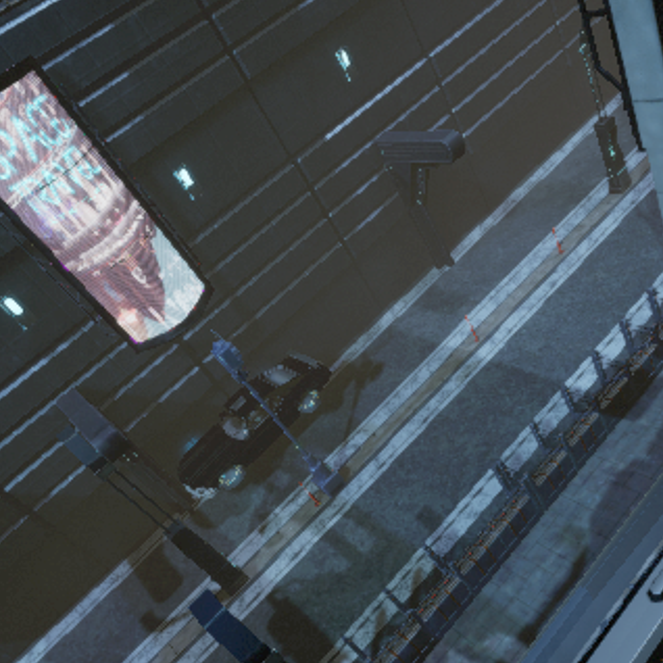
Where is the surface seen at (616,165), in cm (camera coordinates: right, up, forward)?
(940, 536, 2147)

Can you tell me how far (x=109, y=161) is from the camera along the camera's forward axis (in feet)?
59.4

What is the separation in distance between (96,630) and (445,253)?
15945 millimetres

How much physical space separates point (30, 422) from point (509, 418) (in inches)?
487

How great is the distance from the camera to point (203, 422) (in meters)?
21.2

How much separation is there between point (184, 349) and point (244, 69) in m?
7.85

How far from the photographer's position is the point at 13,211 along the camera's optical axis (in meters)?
17.3

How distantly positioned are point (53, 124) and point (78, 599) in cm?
1293

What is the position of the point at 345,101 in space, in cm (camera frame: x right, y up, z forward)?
(63, 688, 2176)

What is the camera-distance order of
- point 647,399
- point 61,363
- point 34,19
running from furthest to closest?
point 61,363
point 34,19
point 647,399

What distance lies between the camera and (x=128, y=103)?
1854 centimetres

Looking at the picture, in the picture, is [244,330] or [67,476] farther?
[244,330]

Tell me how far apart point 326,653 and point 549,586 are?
5135 millimetres

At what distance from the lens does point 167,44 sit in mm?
18839

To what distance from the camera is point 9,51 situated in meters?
17.2

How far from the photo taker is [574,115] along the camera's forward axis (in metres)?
27.1

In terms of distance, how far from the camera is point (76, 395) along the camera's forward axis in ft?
60.4

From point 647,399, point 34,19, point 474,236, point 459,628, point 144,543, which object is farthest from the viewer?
point 474,236

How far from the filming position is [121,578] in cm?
1991

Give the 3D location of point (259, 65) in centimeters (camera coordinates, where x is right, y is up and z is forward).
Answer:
(-174, 711, 2003)

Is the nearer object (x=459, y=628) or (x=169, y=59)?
(x=459, y=628)

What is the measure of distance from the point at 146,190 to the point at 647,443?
1426 cm

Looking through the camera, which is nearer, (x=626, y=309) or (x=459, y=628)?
(x=459, y=628)
